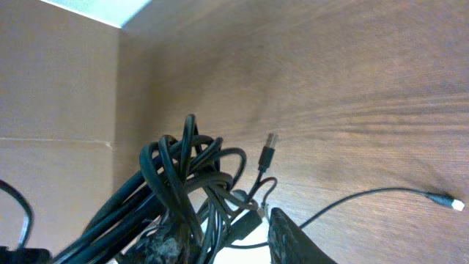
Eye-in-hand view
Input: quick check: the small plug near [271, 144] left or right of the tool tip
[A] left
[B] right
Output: B
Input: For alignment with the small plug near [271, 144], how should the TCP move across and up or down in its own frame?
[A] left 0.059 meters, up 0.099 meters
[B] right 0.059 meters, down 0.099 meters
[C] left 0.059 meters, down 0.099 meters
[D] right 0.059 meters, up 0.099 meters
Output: B
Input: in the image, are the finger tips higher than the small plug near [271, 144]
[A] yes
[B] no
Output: B
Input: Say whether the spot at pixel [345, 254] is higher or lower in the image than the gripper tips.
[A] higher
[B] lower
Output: B
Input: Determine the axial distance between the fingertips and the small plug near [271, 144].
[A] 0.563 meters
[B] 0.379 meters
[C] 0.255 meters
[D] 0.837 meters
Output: C
